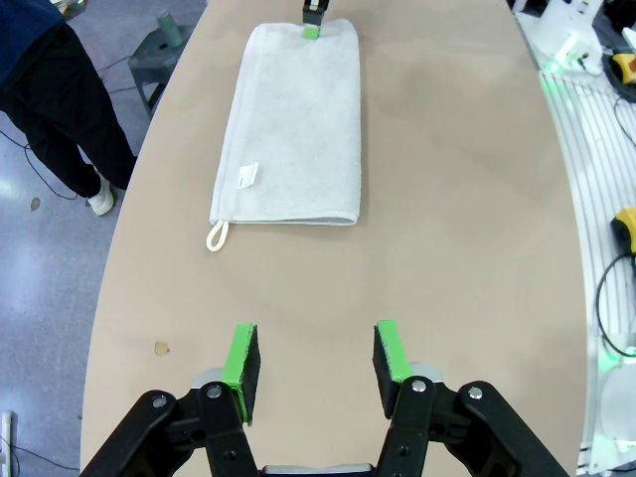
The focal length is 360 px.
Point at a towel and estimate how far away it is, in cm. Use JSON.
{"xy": [292, 119], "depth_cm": 45.2}
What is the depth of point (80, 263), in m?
1.360
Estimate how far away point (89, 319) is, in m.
1.275
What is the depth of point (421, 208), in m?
0.404
